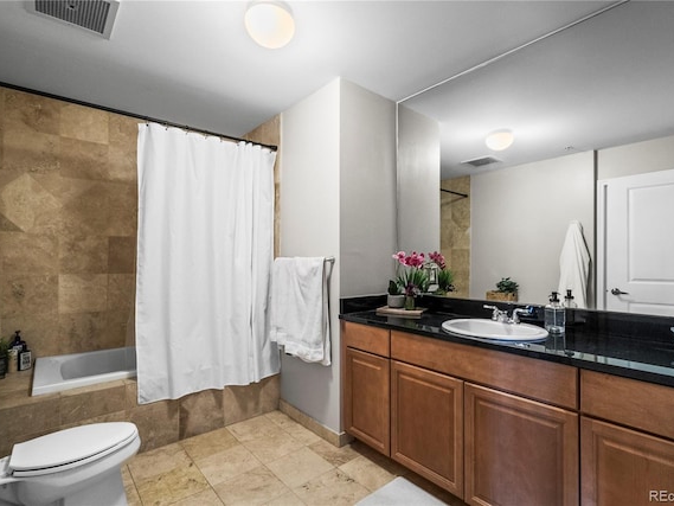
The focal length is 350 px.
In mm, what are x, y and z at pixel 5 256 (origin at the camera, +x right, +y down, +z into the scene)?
(-2170, 23, 2361)

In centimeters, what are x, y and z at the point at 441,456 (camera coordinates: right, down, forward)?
(49, 95, 162)

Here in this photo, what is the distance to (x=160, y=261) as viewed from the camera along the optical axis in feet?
7.04

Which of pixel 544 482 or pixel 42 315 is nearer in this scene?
pixel 544 482

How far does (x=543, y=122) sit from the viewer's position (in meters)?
1.85

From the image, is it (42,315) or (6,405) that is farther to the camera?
(42,315)

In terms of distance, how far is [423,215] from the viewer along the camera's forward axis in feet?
7.76

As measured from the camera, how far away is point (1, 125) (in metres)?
2.36

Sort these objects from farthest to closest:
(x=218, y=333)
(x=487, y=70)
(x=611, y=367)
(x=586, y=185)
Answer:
(x=218, y=333)
(x=487, y=70)
(x=586, y=185)
(x=611, y=367)

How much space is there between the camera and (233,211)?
2438 mm

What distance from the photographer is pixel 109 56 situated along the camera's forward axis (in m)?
2.02

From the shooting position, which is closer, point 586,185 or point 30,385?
point 586,185

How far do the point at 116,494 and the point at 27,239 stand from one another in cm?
181

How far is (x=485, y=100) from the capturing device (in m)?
2.05

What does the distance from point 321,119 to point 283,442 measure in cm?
212

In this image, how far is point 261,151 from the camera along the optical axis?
2.57 m

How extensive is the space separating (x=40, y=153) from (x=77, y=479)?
2.17 meters

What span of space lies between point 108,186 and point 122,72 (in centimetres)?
94

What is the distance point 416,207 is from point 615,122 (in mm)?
1143

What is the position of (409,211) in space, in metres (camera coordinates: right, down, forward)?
(0.51, -0.29, 2.43)

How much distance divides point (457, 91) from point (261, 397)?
98.6 inches

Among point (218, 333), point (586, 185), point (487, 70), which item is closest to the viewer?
point (586, 185)

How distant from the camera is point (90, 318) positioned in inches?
105
